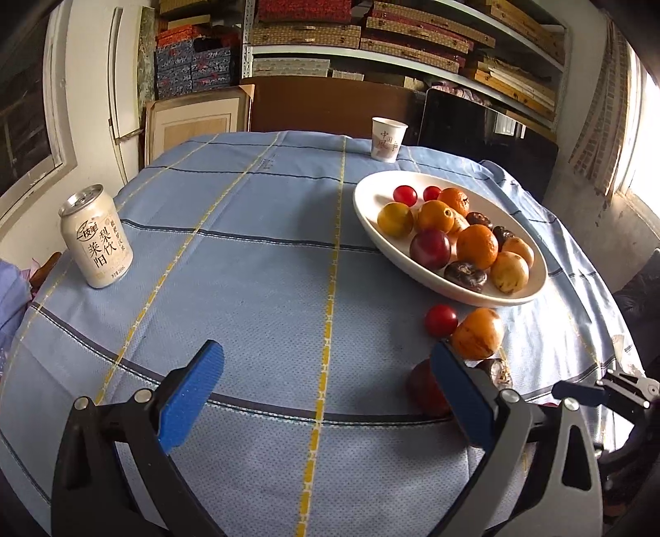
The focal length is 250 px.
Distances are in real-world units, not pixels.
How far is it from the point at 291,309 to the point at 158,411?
0.140m

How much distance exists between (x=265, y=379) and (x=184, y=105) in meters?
1.431

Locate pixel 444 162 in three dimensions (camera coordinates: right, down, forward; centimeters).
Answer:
(28.5, -26.4, 52.5)

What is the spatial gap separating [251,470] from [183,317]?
4.99 inches

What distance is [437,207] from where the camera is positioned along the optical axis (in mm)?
225

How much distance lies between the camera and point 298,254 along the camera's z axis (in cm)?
24.2

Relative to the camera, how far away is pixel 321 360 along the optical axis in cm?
16.8

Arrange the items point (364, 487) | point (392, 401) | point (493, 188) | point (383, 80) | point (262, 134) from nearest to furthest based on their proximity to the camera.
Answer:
point (364, 487) → point (392, 401) → point (493, 188) → point (262, 134) → point (383, 80)

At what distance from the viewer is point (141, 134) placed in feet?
3.345

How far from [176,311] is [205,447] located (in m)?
0.112

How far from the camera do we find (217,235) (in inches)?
9.89

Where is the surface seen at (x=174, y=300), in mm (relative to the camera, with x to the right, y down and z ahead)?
(-130, 24, 188)

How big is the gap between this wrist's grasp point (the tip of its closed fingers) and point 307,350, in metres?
0.049

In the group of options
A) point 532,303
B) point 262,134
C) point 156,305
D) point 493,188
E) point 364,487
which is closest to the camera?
point 364,487

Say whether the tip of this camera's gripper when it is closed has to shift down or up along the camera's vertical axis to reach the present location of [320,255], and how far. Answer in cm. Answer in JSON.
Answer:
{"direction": "up", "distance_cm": 5.1}

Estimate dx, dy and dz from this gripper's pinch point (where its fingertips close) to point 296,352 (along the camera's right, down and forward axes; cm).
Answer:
(-2.1, 2.1, 4.0)

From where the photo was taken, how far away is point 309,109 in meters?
1.075

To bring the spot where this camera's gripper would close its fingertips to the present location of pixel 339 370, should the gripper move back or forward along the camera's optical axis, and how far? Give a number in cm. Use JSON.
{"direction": "forward", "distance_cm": 3.3}

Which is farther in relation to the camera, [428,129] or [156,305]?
[428,129]

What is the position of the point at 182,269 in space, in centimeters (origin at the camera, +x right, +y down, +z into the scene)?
(-13.5, -0.3, 21.3)

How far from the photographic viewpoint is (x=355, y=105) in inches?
41.57

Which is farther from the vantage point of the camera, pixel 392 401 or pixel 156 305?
pixel 156 305

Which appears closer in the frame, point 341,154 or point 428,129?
point 341,154

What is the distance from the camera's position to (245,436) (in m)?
0.123

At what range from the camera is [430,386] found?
0.131 meters

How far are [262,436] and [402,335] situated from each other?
0.408ft

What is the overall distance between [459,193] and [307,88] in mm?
1113
